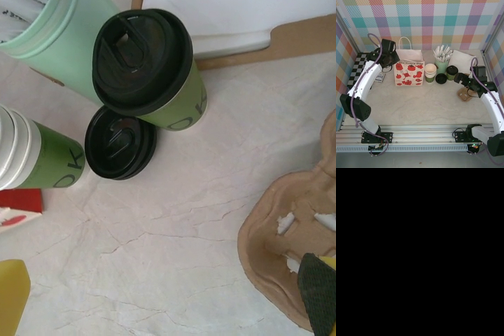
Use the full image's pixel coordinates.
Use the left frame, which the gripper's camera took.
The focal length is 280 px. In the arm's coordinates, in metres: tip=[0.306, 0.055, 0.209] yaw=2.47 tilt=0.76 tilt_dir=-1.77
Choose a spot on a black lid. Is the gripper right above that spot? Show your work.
Black lid: at (144, 59)
Where the gripper would land: (237, 243)
Gap right in the image ~ -0.047 m
Gap up in the image ~ 0.138 m
Image right, in the arm's axes = (cos(yaw), sin(yaw)) = (cos(2.47), sin(2.47)) = (-0.783, 0.622)
Image up, in the arm's axes = (-sin(yaw), cos(yaw)) = (-0.622, -0.783)
Move = gap right * image right + gap up * image up = -0.047 * (-0.783, 0.622) + 0.138 * (-0.622, -0.783) = (-0.049, -0.137) m
Target = tip + move = (0.306, 0.055) + (-0.049, -0.137) = (0.257, -0.082) m
Length of the move = sqrt((-0.049)**2 + (-0.137)**2) = 0.145 m
Lined up (within 0.02 m)? 0.145 >= 0.02, so no
